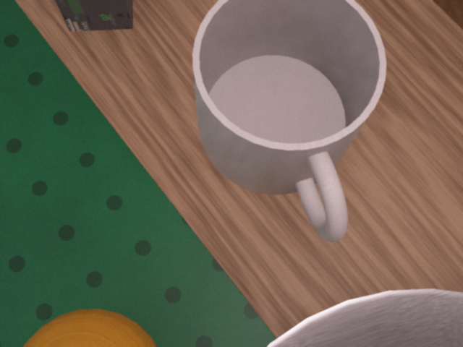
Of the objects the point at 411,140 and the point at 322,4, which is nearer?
the point at 322,4

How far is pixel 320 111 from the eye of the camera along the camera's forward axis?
0.325 meters

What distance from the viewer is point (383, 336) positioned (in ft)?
0.918

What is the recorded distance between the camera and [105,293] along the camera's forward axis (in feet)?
0.984

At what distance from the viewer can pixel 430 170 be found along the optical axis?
321 millimetres

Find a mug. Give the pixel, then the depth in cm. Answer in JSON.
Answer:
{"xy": [287, 96], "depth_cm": 32.7}

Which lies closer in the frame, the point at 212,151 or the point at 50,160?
the point at 212,151

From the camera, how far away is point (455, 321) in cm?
28.0

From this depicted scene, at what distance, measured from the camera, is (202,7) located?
0.347 metres

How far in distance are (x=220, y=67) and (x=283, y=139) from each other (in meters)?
0.054

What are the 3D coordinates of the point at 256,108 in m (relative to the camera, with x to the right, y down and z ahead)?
(0.014, -0.037, 0.325)

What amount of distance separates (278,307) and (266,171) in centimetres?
7.5

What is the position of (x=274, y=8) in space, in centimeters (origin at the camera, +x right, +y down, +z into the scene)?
(2.2, -8.3, 28.8)

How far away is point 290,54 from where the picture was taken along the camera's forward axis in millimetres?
332

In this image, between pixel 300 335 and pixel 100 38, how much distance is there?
0.671 feet

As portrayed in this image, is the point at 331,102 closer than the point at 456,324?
No

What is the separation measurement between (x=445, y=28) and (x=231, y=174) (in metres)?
0.163

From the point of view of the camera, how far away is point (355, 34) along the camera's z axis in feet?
0.903
